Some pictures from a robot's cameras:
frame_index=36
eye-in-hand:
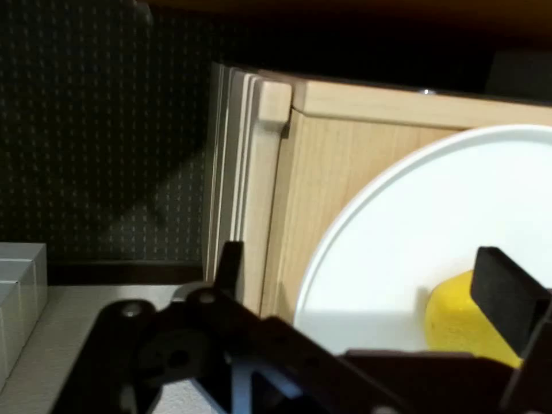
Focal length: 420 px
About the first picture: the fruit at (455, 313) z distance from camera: 28 centimetres
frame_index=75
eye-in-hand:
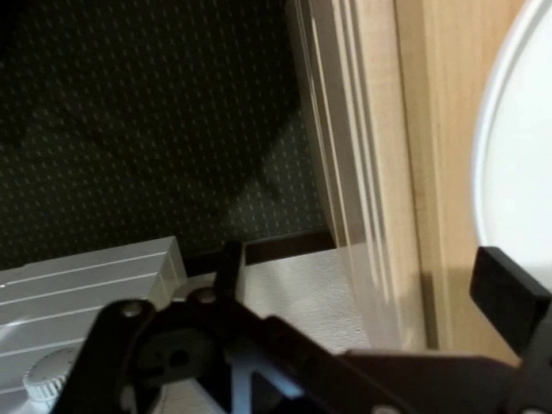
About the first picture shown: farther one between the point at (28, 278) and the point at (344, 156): the point at (28, 278)
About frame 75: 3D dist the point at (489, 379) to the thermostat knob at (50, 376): 47 centimetres
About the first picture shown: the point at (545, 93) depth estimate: 75 centimetres
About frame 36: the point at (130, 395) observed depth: 8 centimetres
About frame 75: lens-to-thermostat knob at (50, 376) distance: 44 centimetres
